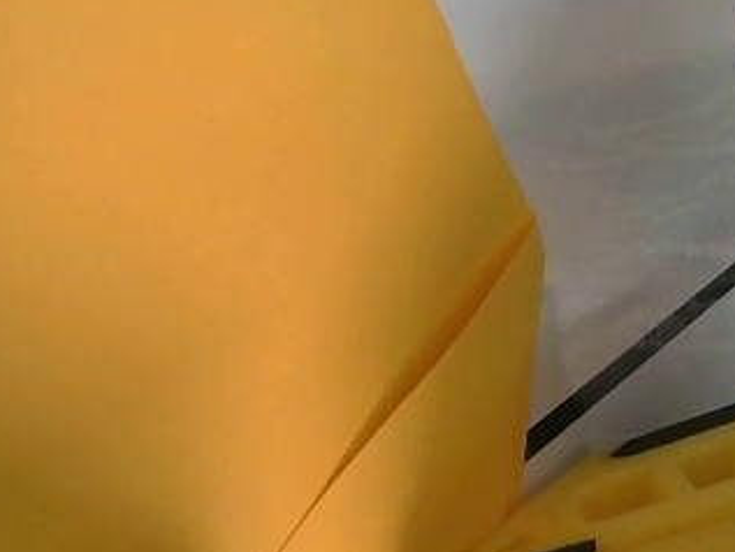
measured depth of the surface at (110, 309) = 3in
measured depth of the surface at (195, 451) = 4in
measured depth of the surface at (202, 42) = 4in
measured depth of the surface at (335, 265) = 4in
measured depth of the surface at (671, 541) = 4in
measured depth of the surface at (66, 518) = 3in
